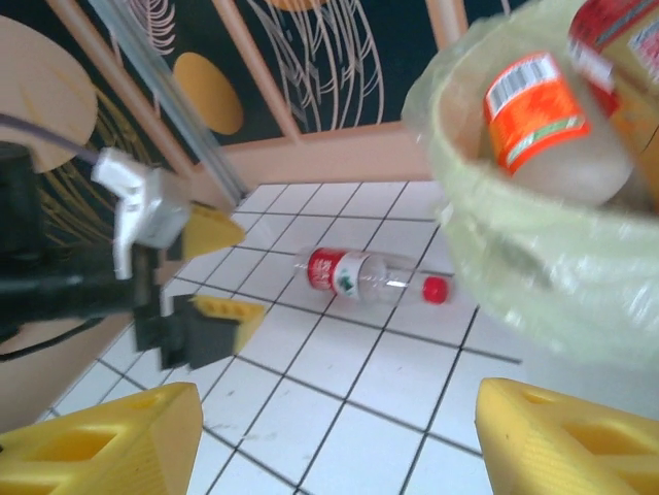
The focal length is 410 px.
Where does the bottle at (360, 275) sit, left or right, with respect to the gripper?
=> Right.
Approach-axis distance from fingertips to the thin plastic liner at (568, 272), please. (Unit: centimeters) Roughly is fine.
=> Around 5 centimeters.
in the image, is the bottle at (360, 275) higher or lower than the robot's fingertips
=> Higher.
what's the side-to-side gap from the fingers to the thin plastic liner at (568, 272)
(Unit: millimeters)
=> 77 millimeters to the right.
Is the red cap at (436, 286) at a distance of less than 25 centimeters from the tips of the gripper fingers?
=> No.
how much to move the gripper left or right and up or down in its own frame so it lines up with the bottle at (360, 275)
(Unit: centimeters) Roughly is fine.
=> 4 centimeters to the right; 18 centimeters down.
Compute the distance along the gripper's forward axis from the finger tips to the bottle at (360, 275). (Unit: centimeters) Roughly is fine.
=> Around 38 centimeters.
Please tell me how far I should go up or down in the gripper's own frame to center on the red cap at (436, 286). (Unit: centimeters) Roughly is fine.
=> 17 centimeters down.
